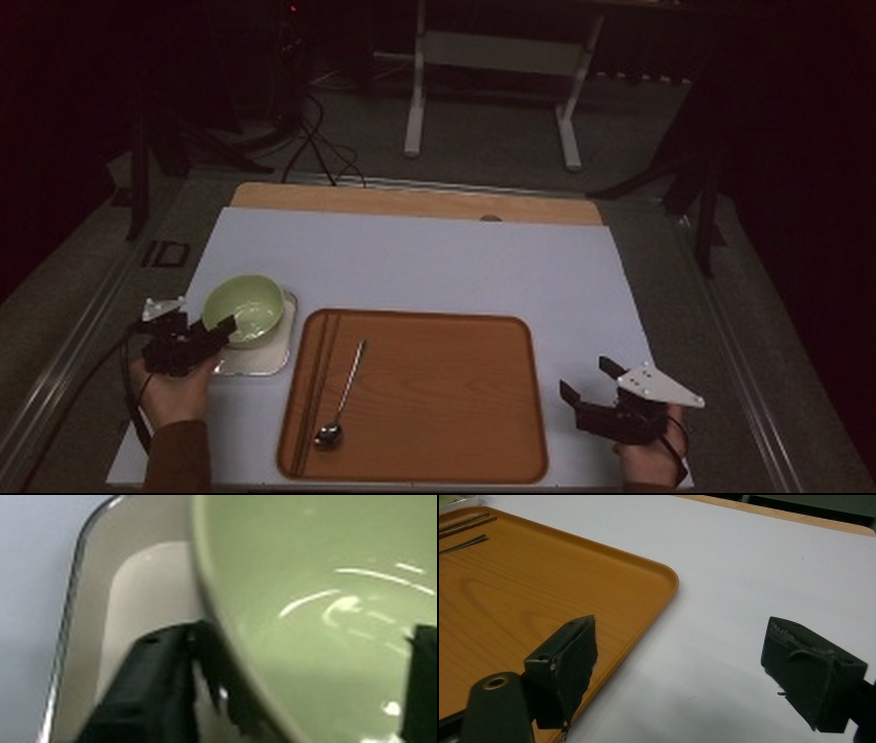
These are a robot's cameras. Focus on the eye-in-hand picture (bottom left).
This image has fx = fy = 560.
The small white dish seen at (131, 588) appears at a camera distance of 15.8 cm.
The segment joining point (180, 506) and the small white dish seen at (131, 588) has a length of 2.8 cm.
Point (323, 536) lies at roughly 14.2 cm from the camera.
Seen from the camera, point (180, 506) lies at a depth of 16.4 cm.
